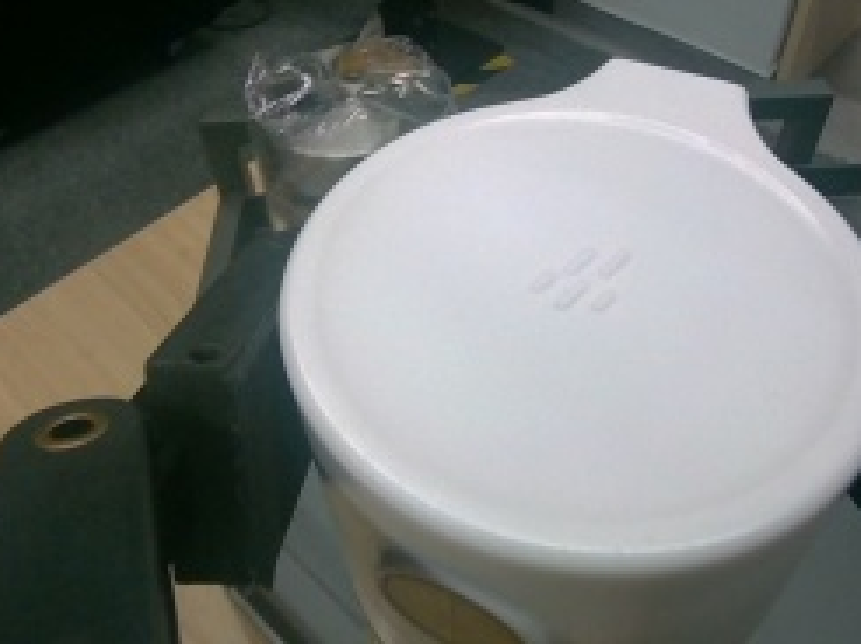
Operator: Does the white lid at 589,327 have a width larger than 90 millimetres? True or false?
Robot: False
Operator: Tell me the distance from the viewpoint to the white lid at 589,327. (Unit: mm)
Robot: It's about 77 millimetres away.
